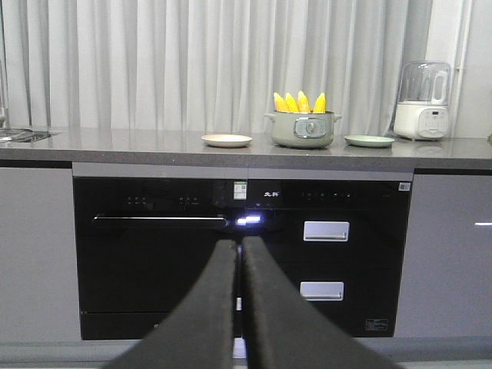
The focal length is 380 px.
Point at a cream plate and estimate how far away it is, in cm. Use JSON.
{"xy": [226, 141], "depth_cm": 139.1}
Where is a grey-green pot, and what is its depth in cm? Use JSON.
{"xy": [303, 129], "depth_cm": 137.7}
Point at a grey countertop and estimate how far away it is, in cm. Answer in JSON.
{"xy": [246, 151], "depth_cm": 129.5}
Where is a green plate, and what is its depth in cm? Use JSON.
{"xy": [368, 141], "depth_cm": 149.7}
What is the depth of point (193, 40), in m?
1.792
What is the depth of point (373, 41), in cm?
185.5
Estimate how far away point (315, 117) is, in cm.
137.6
